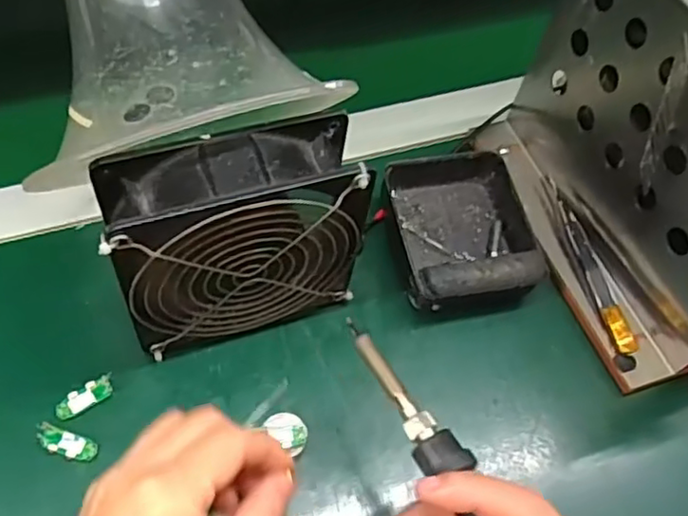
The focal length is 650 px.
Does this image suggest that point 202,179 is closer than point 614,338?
Yes

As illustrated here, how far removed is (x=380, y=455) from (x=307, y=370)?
60 millimetres

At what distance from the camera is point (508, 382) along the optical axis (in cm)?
37.3

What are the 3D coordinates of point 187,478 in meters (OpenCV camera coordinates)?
(-0.056, 0.079, 0.232)

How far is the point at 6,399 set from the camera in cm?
33.5

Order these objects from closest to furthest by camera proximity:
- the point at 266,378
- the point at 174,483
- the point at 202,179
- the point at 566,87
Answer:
the point at 174,483, the point at 202,179, the point at 266,378, the point at 566,87

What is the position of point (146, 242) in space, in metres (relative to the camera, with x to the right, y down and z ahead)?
(-0.084, -0.007, 0.272)

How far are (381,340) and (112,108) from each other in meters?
0.193

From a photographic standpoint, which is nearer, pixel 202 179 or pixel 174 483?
pixel 174 483

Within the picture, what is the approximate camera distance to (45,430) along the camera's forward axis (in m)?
0.323

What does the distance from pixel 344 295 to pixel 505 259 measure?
0.094m

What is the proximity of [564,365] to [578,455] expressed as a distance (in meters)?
0.052

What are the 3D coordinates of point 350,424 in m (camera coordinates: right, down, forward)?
(0.003, 0.089, 0.347)

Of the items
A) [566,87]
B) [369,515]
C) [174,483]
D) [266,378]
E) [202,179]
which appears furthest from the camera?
[566,87]

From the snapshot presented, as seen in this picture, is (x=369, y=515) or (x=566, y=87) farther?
(x=566, y=87)

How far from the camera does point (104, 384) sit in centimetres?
34.1

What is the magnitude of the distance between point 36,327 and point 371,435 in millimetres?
196

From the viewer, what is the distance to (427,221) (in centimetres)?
41.8

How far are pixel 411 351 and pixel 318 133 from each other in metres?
0.139

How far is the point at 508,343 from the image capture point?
38.8cm

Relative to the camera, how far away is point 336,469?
1.096 feet

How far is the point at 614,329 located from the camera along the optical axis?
38.4 centimetres

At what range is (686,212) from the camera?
1.119 ft
